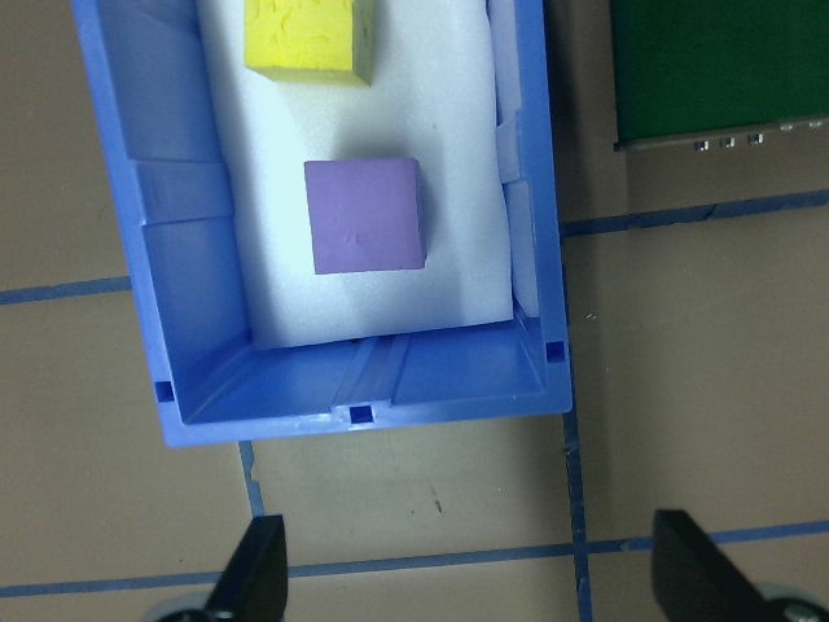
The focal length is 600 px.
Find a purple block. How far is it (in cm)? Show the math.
Pixel: (364, 201)
Opposite edges: (361, 160), (367, 270)
Apparent size = sqrt((367 - 361)**2 + (270 - 160)**2) = 110 px
Physical size ~ 5.8 cm
Distance from the camera = focal length * physical size / apparent size = 600 * 5.8 / 110 = 31.6 cm
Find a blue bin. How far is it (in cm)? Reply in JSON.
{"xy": [223, 389], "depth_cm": 34.3}
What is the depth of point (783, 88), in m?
0.313
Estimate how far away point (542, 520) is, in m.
0.450
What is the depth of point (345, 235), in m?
0.321
